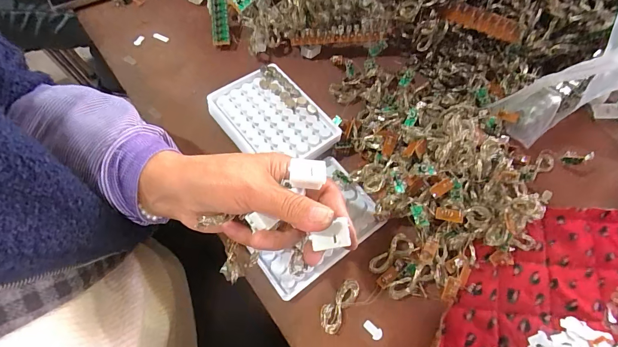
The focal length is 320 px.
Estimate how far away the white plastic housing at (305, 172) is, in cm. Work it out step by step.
Edges: (289, 174), (327, 174)
Actual size ~ 2.8 cm
Apparent size = 327 - 289 = 38 px
Depth = focal length * actual size / apparent size = 320 * 2.8 / 38 = 23.6 cm
